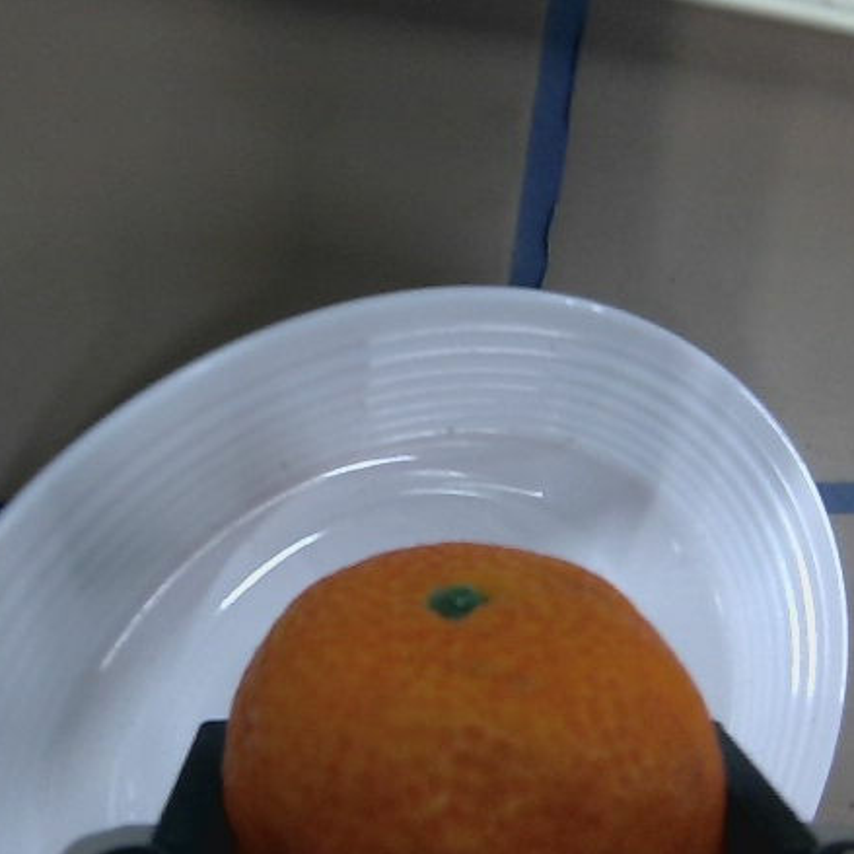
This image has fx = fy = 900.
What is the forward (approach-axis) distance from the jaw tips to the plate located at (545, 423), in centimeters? That'd be 3.8 centimeters.
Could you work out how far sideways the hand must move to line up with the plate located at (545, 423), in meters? For the plate located at (545, 423): 0.022 meters to the right.
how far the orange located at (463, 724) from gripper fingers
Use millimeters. Distance is 55 millimeters.
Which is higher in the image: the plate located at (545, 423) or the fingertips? In the image, the plate located at (545, 423) appears higher than the fingertips.
